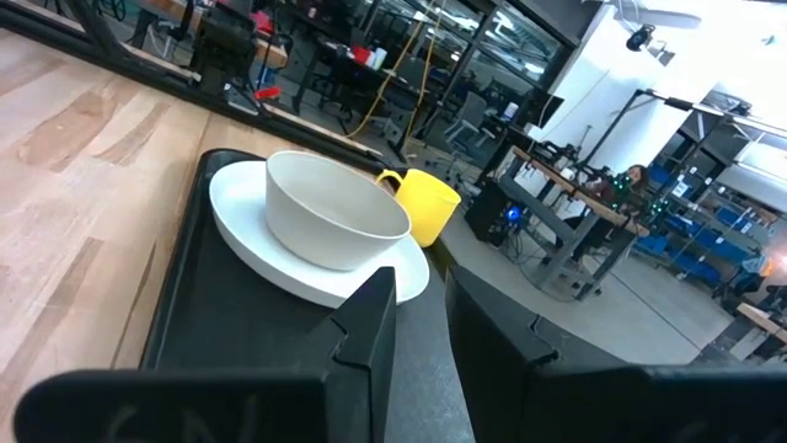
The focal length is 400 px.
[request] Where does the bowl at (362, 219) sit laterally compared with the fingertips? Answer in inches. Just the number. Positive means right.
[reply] -1.8
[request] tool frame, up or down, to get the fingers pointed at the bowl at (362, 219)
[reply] down
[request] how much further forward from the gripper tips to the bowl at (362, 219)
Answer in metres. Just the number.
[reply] 0.367
